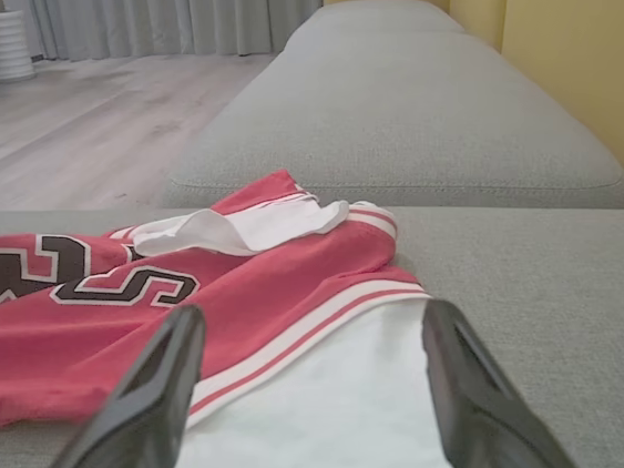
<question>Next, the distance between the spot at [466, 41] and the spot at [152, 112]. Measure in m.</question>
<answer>1.4</answer>
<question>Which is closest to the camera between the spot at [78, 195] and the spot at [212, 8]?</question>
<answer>spot at [78, 195]</answer>
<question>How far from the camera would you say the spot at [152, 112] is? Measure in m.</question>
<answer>2.3</answer>
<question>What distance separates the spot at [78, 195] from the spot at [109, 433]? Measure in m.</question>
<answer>1.6</answer>
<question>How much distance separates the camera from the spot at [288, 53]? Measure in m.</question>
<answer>1.3</answer>
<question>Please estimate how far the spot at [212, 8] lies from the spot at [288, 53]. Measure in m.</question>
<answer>2.5</answer>
